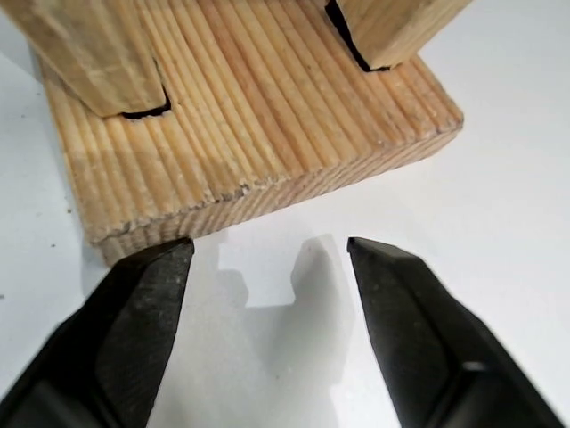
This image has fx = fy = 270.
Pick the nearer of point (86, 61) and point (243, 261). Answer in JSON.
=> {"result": "point (86, 61)"}
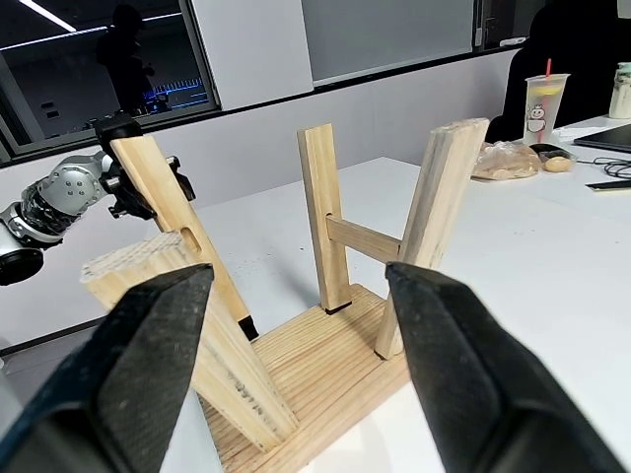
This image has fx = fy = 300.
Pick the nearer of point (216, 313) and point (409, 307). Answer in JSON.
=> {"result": "point (409, 307)"}
